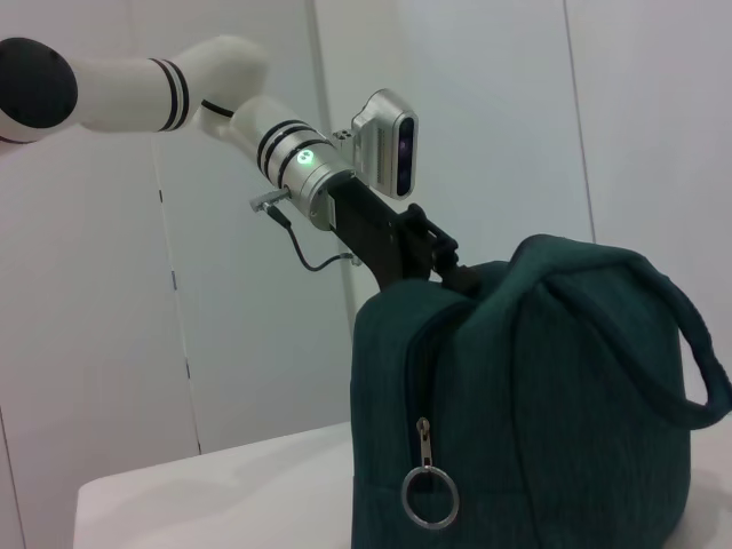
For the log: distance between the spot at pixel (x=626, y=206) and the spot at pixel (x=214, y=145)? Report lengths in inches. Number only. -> 37.4
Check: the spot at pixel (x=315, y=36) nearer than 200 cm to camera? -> Yes.
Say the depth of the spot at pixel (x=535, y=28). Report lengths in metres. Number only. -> 0.816
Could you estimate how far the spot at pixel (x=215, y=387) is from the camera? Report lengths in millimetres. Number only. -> 1469
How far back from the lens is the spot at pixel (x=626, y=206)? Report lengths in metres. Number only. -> 0.735
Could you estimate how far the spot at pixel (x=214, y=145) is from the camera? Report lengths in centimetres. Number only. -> 144.5
